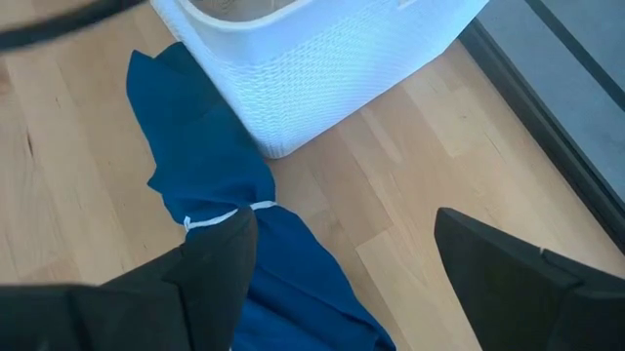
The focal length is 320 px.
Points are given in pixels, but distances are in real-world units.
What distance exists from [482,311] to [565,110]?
37.7 centimetres

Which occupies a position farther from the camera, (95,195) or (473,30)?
(473,30)

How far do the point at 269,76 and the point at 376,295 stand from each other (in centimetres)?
23.2

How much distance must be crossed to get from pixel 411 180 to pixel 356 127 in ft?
0.27

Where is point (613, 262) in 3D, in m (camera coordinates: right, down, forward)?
(0.312, 0.092, 0.323)

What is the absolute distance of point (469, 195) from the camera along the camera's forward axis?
0.33 meters

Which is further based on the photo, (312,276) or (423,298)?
(423,298)

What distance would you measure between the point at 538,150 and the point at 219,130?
0.34 meters

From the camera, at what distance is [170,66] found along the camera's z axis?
27.1 cm

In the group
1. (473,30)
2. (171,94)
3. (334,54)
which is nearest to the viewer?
(334,54)

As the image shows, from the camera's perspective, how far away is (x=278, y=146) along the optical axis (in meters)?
0.29

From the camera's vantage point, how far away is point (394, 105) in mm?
354

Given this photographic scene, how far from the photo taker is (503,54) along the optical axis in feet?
1.18

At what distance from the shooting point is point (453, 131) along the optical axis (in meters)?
0.35

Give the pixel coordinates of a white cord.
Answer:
(220, 218)

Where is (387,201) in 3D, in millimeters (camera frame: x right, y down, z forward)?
(78, 29, 325)

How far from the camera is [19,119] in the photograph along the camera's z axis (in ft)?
1.06

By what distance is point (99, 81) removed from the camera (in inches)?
13.39
